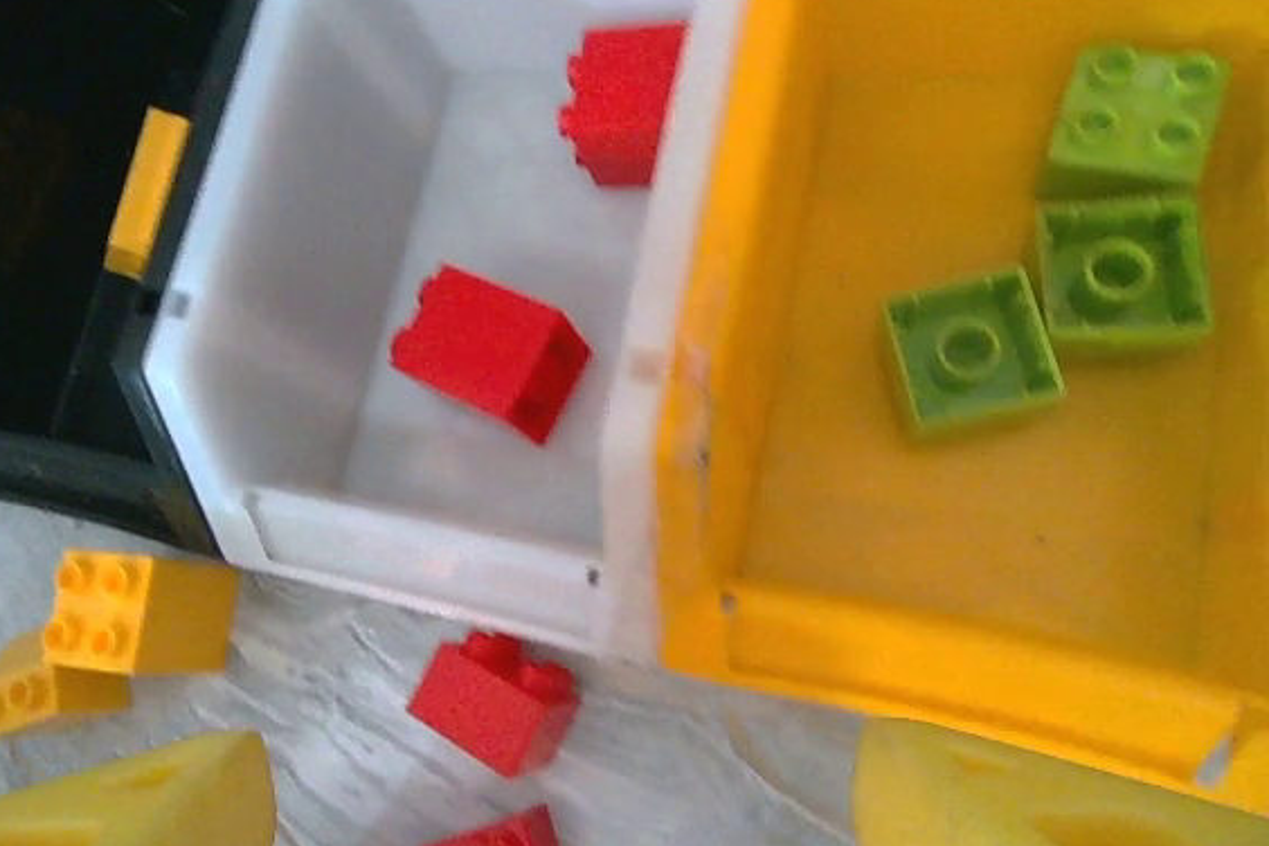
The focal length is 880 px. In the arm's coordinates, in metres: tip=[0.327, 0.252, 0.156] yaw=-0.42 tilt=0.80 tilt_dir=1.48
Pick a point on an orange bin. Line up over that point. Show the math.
Orange bin: pixel (910, 547)
Spot straight below the gripper: (739, 731)
Offset right in the picture ≈ 0.045 m
Offset up in the picture ≈ 0.042 m
Picture right, in the arm's axes = (cos(yaw), sin(yaw)) = (cos(-0.42), sin(-0.42)) = (0.913, -0.408)
Picture up, in the arm's axes = (-sin(yaw), cos(yaw)) = (0.408, 0.913)
Move = offset right × picture right + offset up × picture up = 0.045 × (0.913, -0.408) + 0.042 × (0.408, 0.913) = (0.058, 0.020) m
Target = tip + move = (0.327, 0.252) + (0.058, 0.020) = (0.385, 0.272) m
Length of the move = √(0.058² + 0.020²) = 0.061 m
Lined up already (within 0.02 m)? 0.061 ≥ 0.02, so no
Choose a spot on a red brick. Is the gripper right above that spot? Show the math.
Red brick: pixel (493, 698)
Spot straight below the gripper: (739, 731)
Offset right in the picture ≈ -0.052 m
Offset up in the picture ≈ 0.009 m
Picture right, in the arm's axes = (cos(yaw), sin(yaw)) = (cos(-0.42), sin(-0.42)) = (0.913, -0.408)
Picture up, in the arm's axes = (-sin(yaw), cos(yaw)) = (0.408, 0.913)
Move = offset right × picture right + offset up × picture up = -0.052 × (0.913, -0.408) + 0.009 × (0.408, 0.913) = (-0.044, 0.029) m
Target = tip + move = (0.327, 0.252) + (-0.044, 0.029) = (0.283, 0.281) m
Length of the move = √((-0.044)² + 0.029²) = 0.053 m
Lined up (within 0.02 m)? 0.053 ≥ 0.02, so no
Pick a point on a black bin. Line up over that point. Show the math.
Black bin: pixel (32, 232)
Spot straight below the gripper: (739, 731)
Offset right in the picture ≈ -0.213 m
Offset up in the picture ≈ 0.160 m
Picture right, in the arm's axes = (cos(yaw), sin(yaw)) = (cos(-0.42), sin(-0.42)) = (0.913, -0.408)
Picture up, in the arm's axes = (-sin(yaw), cos(yaw)) = (0.408, 0.913)
Move = offset right × picture right + offset up × picture up = -0.213 × (0.913, -0.408) + 0.160 × (0.408, 0.913) = (-0.129, 0.233) m
Target = tip + move = (0.327, 0.252) + (-0.129, 0.233) = (0.198, 0.485) m
Length of the move = √((-0.129)² + 0.233²) = 0.266 m
Lined up already (within 0.02 m)? 0.266 ≥ 0.02, so no
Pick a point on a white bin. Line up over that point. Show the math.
White bin: pixel (280, 300)
Spot straight below the gripper: (739, 731)
Offset right in the picture ≈ -0.100 m
Offset up in the picture ≈ 0.109 m
Picture right, in the arm's axes = (cos(yaw), sin(yaw)) = (cos(-0.42), sin(-0.42)) = (0.913, -0.408)
Picture up, in the arm's axes = (-sin(yaw), cos(yaw)) = (0.408, 0.913)
Move = offset right × picture right + offset up × picture up = -0.100 × (0.913, -0.408) + 0.109 × (0.408, 0.913) = (-0.047, 0.140) m
Target = tip + move = (0.327, 0.252) + (-0.047, 0.140) = (0.280, 0.392) m
Length of the move = √((-0.047)² + 0.140²) = 0.148 m
Lined up already (within 0.02 m)? 0.148 ≥ 0.02, so no
